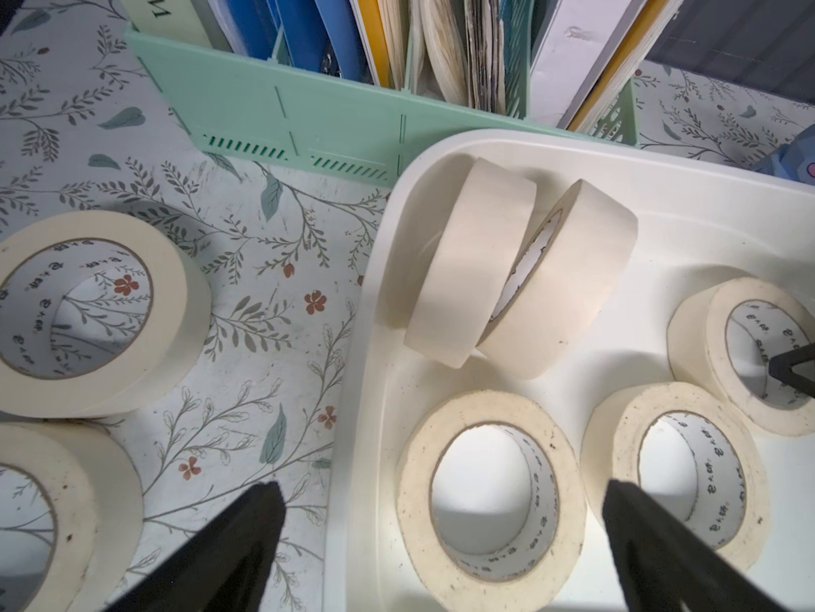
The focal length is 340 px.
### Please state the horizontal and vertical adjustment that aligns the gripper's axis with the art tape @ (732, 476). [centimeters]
right 20.4 centimeters and down 11.9 centimeters

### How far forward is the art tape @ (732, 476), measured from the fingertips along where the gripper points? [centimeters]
9.9 centimeters

